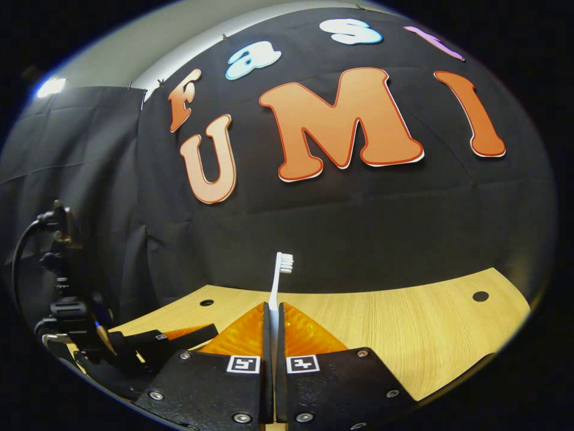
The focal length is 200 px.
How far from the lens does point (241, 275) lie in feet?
2.034

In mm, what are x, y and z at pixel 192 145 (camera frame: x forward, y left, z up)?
(619, 352, 305)

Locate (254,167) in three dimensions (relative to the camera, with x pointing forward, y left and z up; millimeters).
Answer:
(525, 91, 154)

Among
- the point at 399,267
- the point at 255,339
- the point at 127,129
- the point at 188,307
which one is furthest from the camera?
the point at 127,129

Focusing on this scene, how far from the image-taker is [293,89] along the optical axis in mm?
410

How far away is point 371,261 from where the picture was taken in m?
0.441

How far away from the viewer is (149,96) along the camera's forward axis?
0.721 meters

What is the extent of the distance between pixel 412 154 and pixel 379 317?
16.06 inches

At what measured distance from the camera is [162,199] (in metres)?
0.703

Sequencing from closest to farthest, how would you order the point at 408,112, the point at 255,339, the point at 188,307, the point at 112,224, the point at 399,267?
1. the point at 255,339
2. the point at 408,112
3. the point at 399,267
4. the point at 188,307
5. the point at 112,224

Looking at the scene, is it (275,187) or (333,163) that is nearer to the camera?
(333,163)

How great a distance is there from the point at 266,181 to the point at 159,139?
63.9cm

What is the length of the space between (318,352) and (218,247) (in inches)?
24.77

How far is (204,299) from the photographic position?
57.1 cm

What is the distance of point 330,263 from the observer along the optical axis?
490 mm

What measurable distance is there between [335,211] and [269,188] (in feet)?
0.625

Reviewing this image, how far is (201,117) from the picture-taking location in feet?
1.888

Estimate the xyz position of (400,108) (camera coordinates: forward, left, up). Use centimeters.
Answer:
(31.0, -26.5, 27.5)

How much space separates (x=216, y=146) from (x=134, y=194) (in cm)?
56.2

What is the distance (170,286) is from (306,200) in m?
0.780

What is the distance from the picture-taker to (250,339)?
86 mm

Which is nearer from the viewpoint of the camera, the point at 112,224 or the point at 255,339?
the point at 255,339
